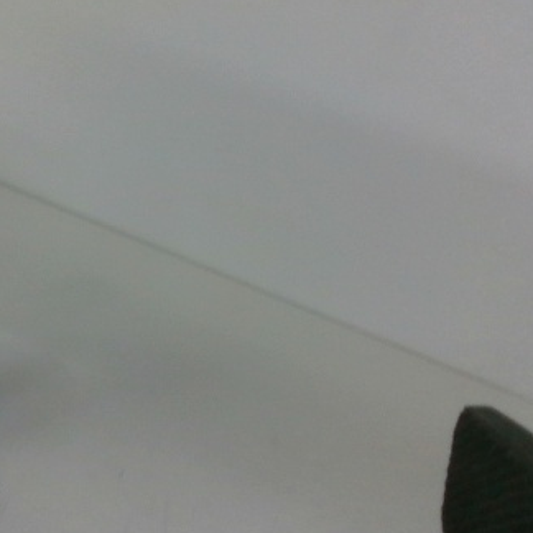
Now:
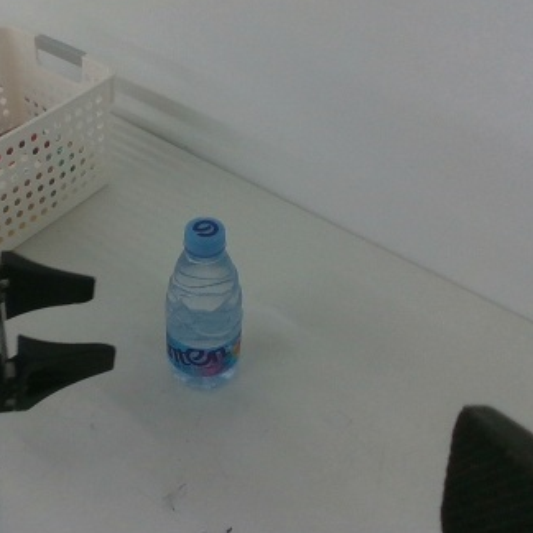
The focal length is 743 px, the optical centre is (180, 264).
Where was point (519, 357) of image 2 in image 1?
[310, 356]
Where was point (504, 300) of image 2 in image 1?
[287, 290]
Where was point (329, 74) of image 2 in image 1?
[56, 22]
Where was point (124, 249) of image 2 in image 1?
out of view
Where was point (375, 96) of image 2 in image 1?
[116, 47]
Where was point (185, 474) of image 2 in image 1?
out of view
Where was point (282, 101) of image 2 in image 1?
[1, 62]
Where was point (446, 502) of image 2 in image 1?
on the gripper
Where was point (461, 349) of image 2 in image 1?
[246, 354]
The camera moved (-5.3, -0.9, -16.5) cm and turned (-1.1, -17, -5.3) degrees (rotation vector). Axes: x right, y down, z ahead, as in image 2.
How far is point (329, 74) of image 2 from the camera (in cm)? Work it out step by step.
Match in image 1: (56, 22)
Lens distortion: small
With the camera's turn undone = (56, 22) rotated by (1.1, 17, 5.3) degrees = (302, 6)
Shift in y = 6 − 74 = -68 px
Pixels from centre = 6 − 264 = -258 px
Depth = (focal length × move down − pixels from centre × move ahead) ÷ shift = (743 × (-0.9) − (-258) × (-16.5)) ÷ (-68) = (-668.7 − 4257) ÷ (-68) = -4925.7 ÷ (-68) = 72.4 cm
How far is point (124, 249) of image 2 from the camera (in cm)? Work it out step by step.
Match in image 1: out of view, so can't triangulate
Estimated depth ≈ 80.3 cm
